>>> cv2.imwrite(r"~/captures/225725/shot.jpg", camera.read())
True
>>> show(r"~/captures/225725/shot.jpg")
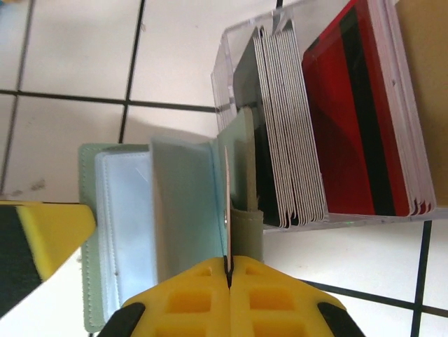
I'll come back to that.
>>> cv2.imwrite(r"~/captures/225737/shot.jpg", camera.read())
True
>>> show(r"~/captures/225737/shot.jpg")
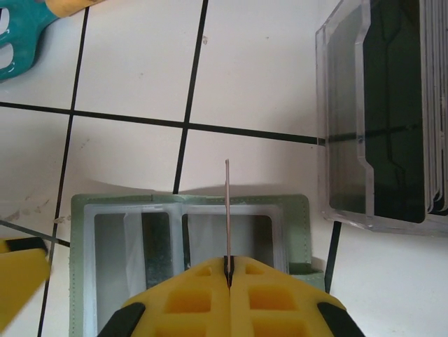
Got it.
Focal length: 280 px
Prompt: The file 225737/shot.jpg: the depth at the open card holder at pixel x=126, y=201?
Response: 187 millimeters

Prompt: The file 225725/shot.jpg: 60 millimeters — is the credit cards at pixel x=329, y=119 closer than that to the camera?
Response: No

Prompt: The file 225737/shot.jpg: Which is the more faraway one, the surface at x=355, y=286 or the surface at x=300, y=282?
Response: The surface at x=355, y=286

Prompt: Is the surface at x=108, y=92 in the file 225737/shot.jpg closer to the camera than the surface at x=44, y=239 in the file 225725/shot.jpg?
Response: No

